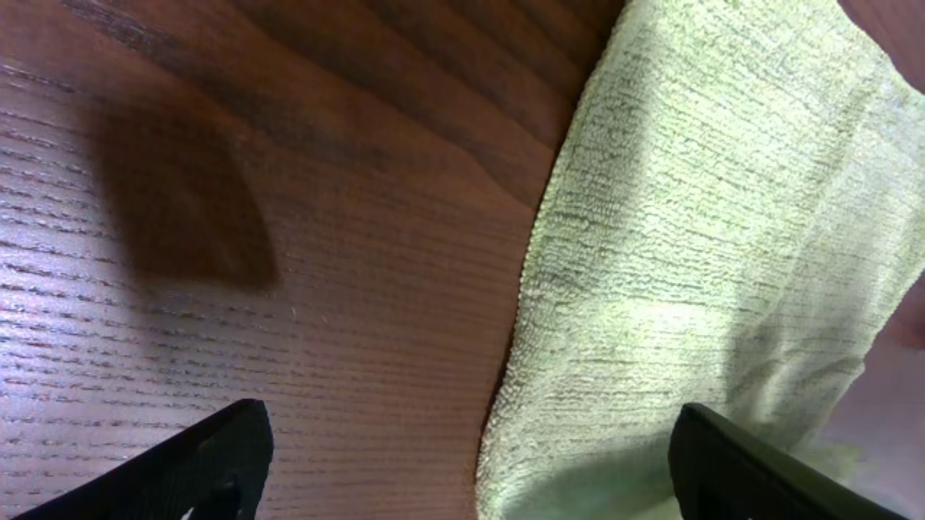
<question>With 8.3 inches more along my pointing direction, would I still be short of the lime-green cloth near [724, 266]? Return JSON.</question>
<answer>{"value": false}</answer>
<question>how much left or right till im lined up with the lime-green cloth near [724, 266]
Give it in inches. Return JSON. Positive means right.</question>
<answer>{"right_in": 4.6}</answer>
